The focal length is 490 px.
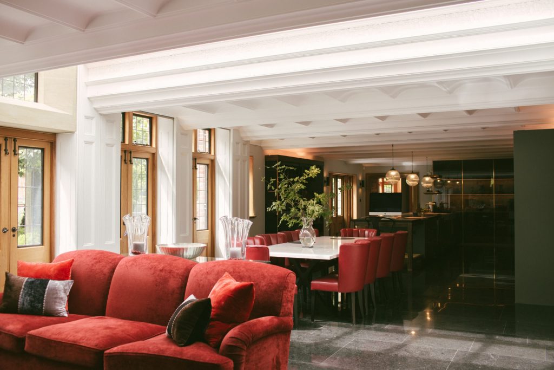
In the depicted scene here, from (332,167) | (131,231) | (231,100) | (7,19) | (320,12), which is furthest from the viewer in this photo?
(332,167)

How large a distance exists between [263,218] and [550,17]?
296 inches

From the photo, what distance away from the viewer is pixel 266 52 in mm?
5230

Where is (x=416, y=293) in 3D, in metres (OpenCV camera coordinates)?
(2.07, 1.61, 7.25)

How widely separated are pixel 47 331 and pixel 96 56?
6.55ft

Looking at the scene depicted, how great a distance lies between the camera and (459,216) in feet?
48.6

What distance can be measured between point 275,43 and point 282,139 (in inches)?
217

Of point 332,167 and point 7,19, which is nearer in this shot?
point 7,19

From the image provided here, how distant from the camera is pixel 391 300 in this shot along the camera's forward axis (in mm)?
6750

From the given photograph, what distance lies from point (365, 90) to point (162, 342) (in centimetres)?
464

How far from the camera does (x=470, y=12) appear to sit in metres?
4.31

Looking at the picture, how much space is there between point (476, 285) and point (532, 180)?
217cm

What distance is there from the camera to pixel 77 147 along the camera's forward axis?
21.0 feet

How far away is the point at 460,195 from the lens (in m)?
14.9

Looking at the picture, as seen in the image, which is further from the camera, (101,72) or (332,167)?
(332,167)

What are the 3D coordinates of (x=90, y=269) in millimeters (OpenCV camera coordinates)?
(-1597, 723, 4168)

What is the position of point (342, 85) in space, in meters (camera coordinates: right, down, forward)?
(0.68, -1.03, 5.09)

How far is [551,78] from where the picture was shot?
575 centimetres

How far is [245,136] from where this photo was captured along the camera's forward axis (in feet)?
32.6

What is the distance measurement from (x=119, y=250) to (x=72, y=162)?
1471 mm

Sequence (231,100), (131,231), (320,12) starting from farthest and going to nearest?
(231,100), (131,231), (320,12)

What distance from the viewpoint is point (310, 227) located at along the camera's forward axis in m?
6.33

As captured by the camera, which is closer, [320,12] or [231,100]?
[320,12]
